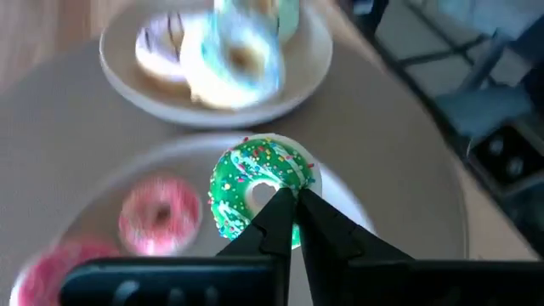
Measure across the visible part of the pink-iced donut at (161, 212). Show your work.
Real size ≈ 4.8 cm
Opposite edges: (121, 215), (201, 215)
Size in the image = 201 - 121 = 80 px
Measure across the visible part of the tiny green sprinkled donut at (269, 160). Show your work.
Real size ≈ 4.8 cm
Opposite edges: (209, 203), (309, 153)
Size in the image = √((309 - 209)² + (203 - 153)²) = 112 px
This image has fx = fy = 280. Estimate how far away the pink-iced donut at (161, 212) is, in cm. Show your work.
Distance from the camera = focal length × real size / size in the image = 280 × 4.8 / 80 = 16.8 cm
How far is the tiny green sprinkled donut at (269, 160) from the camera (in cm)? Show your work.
Distance from the camera = focal length × real size / size in the image = 280 × 4.8 / 112 = 12.0 cm
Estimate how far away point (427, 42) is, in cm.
157.7
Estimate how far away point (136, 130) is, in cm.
22.5
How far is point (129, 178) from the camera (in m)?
0.194
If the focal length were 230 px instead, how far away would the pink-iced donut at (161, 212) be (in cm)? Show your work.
Distance from the camera = focal length × real size / size in the image = 230 × 4.8 / 80 = 13.8 cm
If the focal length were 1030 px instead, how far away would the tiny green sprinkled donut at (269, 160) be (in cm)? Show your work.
Distance from the camera = focal length × real size / size in the image = 1030 × 4.8 / 112 = 44.1 cm
